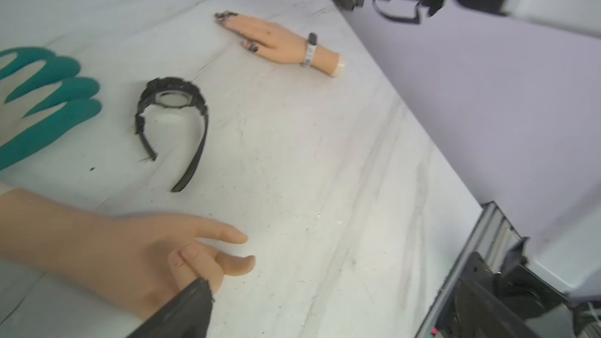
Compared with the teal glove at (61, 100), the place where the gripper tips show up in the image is lower.
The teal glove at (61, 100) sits 33.7 cm from the gripper's fingertips.
